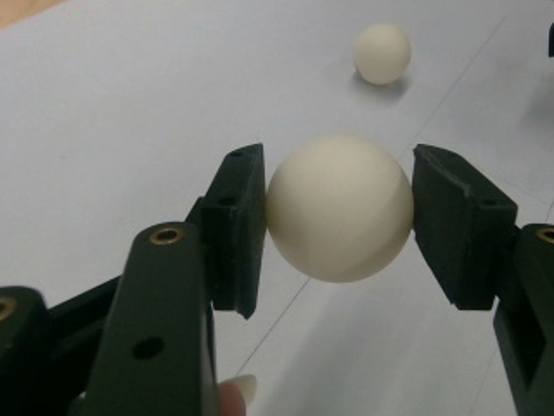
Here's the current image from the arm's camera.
Measured side to side, is the white ball at (383, 42) larger than 0.72 inches? Reply YES or NO.
YES

Estimate depth: the white ball at (383, 42). Report lengths in inches. Leave out the unit.
9.7

